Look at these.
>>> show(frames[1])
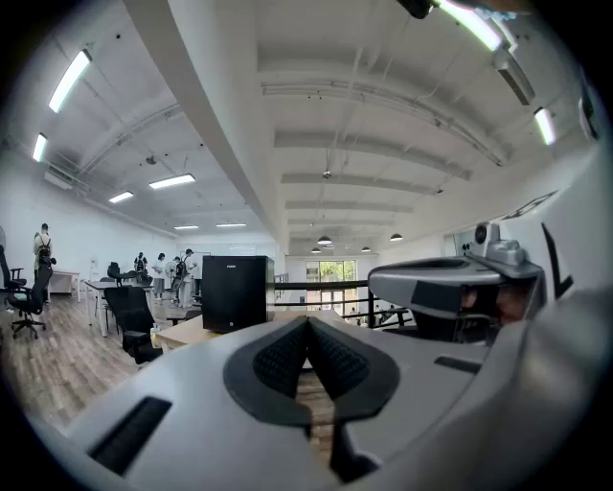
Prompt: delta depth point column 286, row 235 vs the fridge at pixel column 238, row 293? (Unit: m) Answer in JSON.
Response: {"answer_m": 5.54}

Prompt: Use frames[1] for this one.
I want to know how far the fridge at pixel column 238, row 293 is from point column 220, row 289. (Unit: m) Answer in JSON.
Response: {"answer_m": 0.12}

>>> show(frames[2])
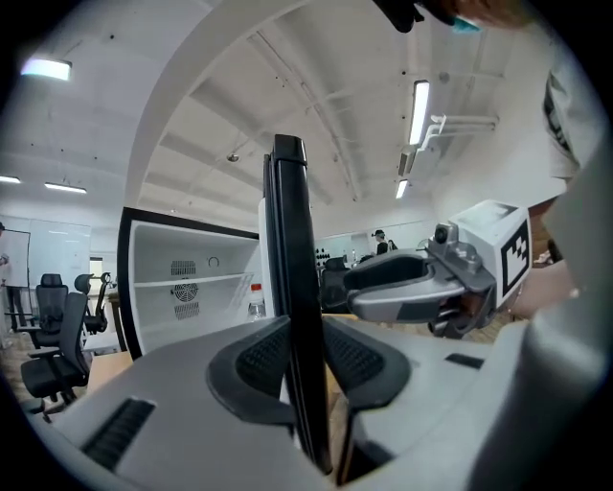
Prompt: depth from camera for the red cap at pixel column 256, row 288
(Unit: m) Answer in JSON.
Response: {"answer_m": 0.48}

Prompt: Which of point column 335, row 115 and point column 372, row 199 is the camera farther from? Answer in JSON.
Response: {"answer": "point column 372, row 199"}

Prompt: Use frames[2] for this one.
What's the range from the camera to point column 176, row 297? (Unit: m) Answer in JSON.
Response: {"answer_m": 0.37}

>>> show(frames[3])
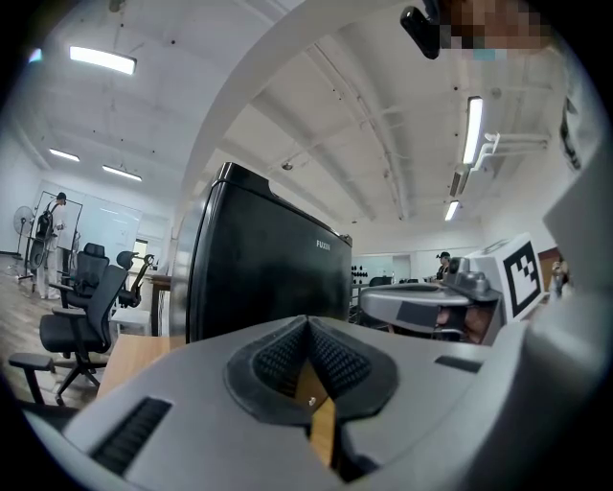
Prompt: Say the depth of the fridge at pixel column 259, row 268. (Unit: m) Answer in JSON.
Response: {"answer_m": 0.18}

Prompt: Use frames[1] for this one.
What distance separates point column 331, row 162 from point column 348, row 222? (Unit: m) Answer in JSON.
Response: {"answer_m": 3.26}

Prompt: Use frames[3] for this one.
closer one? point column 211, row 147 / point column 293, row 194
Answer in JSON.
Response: {"answer": "point column 211, row 147"}

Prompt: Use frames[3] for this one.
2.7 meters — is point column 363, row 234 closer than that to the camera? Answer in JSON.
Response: {"answer": false}

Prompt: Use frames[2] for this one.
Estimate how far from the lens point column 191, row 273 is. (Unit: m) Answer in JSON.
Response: {"answer_m": 0.44}

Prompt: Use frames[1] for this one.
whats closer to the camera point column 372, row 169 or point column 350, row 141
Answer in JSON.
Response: {"answer": "point column 350, row 141"}

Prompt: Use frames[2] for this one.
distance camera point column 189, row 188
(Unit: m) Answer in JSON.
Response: {"answer_m": 3.56}

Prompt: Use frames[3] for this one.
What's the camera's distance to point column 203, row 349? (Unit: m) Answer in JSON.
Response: {"answer_m": 0.06}

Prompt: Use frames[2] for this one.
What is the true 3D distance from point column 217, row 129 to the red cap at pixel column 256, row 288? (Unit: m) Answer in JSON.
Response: {"answer_m": 3.29}

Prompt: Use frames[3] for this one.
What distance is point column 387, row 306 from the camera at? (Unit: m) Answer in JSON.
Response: {"answer_m": 0.11}

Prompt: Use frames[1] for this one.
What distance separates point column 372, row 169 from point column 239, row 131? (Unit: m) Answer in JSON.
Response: {"answer_m": 3.59}

